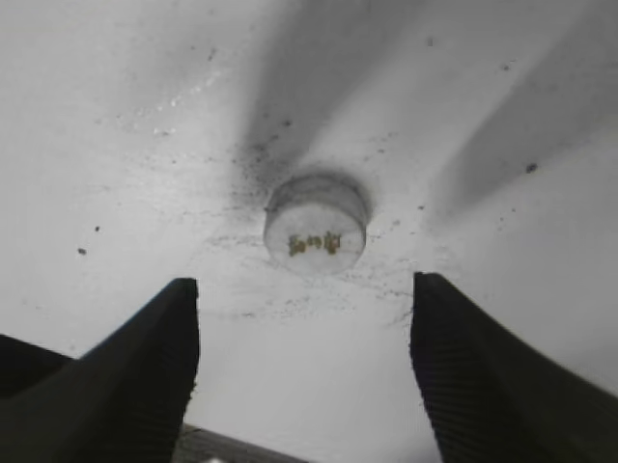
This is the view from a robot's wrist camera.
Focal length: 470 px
Identify whichever of the spot at column 54, row 241 and the spot at column 279, row 64 lies farther from the camera. Tell me briefly.

The more distant is the spot at column 54, row 241.

Tell me the distance from the viewpoint to the small white cap at column 317, row 223. Tell me briefly.

It's 127 mm away.

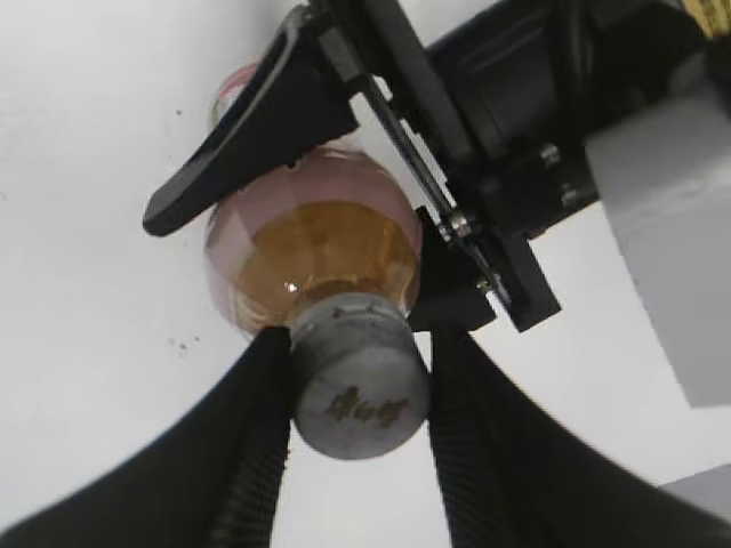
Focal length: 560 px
Identify whichever of the cap at column 360, row 391 and the spot at column 658, row 422 lies farther from the camera. Tell me briefly.

The more distant is the spot at column 658, row 422.

Tell me the distance from the viewpoint to the spot at column 628, row 235. Tell me briefly.

It's 89 mm away.

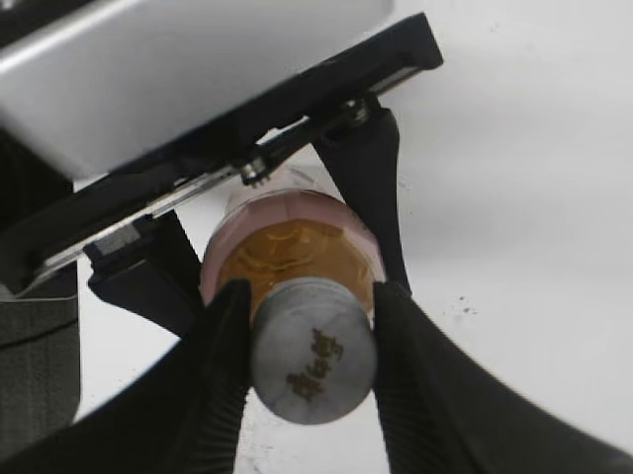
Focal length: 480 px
Identify whichever of the cap at column 314, row 350 and the spot at column 169, row 270 lies farther from the camera. Tell me briefly.

The more distant is the spot at column 169, row 270.

Tell me the distance from the viewpoint to the spot at column 90, row 351. Tell me briefly.

It's 319 mm away.

